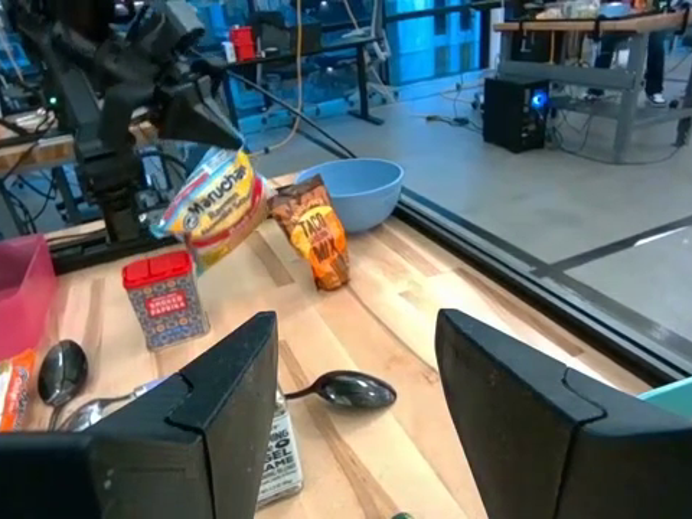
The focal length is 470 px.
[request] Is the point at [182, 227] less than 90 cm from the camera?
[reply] yes
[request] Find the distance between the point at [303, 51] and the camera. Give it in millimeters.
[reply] Maybe 4352 mm.
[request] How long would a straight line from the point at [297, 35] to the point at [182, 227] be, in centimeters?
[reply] My estimate is 431.3 cm.
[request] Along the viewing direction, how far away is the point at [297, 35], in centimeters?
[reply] Somewhere near 424.5 cm.
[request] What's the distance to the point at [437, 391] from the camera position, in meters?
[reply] The depth is 0.384 m.
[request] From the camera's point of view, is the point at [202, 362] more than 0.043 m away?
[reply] yes
